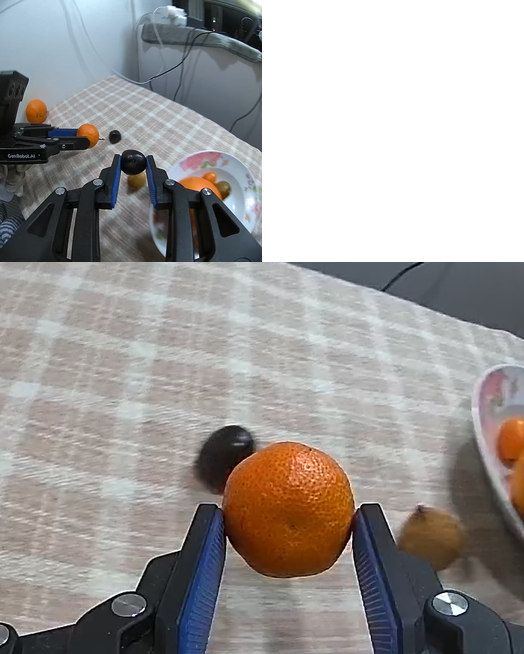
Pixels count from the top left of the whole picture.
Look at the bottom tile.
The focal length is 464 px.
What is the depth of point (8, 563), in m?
0.13
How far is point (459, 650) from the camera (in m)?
0.07
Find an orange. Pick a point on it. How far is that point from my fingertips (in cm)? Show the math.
Where the fingertips would meet: pixel (288, 518), depth ≈ 13.1 cm
Orange: pixel (287, 507), depth ≈ 11.1 cm
Forward = object depth − fingertip depth = 11.1 − 13.1 = -2.0 cm
Right of the fingertips ≈ 0.0 cm
Down from the fingertips ≈ -0.8 cm
Distance = √(forward² + right² + down²) = √((-2.0)² + 0.0² + (-0.8)²) = 2.2 cm
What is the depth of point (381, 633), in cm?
8.1
